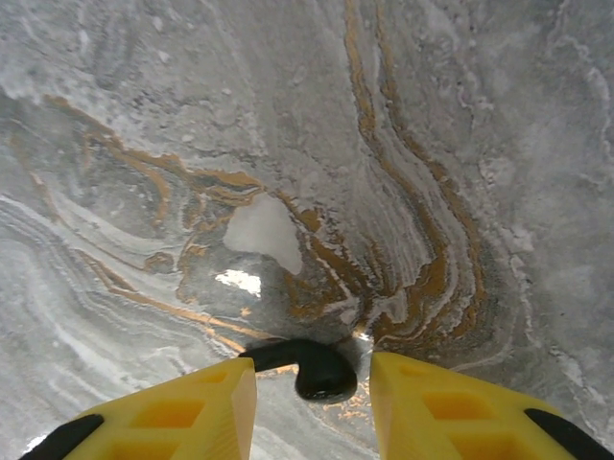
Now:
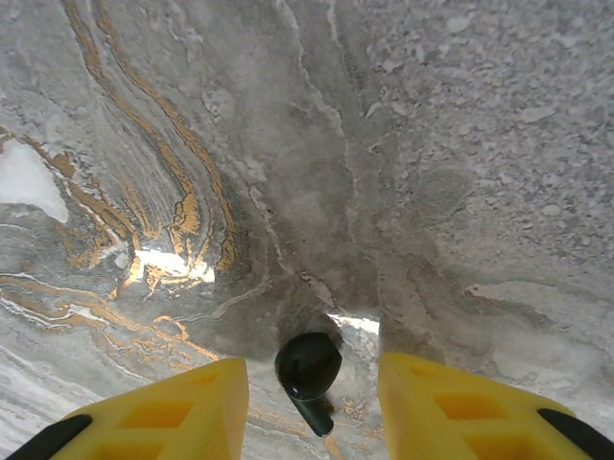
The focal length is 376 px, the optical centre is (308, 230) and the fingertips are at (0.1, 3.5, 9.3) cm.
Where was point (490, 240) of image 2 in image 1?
out of view
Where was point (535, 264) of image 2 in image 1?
out of view
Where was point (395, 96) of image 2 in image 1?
out of view
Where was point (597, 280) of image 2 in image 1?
out of view
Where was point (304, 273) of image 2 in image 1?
[554, 347]
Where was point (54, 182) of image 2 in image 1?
[295, 235]
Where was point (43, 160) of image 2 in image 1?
[290, 214]
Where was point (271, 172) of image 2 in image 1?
[541, 242]
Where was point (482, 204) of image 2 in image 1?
out of view
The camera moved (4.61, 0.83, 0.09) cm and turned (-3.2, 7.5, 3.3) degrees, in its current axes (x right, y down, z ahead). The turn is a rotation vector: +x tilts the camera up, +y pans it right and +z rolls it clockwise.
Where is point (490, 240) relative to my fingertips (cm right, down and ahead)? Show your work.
Match in image 1: out of view, so can't triangulate
Estimated depth ≈ 8.2 cm
Right of the camera = (x − centre x) × depth / focal length = (490 − 308) × 8.2 / 376 = 4.0 cm
Down from the camera = (y − centre y) × depth / focal length = (240 − 230) × 8.2 / 376 = 0.2 cm
Offset = (right, down, depth) − fingertips = (4.0, 0.2, 8.2) − (0.1, 3.5, 9.3) = (3.9, -3.3, -1.1) cm
Between the fingers? no
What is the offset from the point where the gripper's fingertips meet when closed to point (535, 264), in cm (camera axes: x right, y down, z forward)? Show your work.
Match in image 1: out of view, so can't triangulate
Estimated depth ≈ 8.3 cm
Right of the camera = (x − centre x) × depth / focal length = (535 − 308) × 8.3 / 376 = 5.0 cm
Down from the camera = (y − centre y) × depth / focal length = (264 − 230) × 8.3 / 376 = 0.8 cm
Offset = (right, down, depth) − fingertips = (5.0, 0.8, 8.3) − (0.1, 3.5, 9.3) = (4.9, -2.7, -1.0) cm
Between the fingers? no
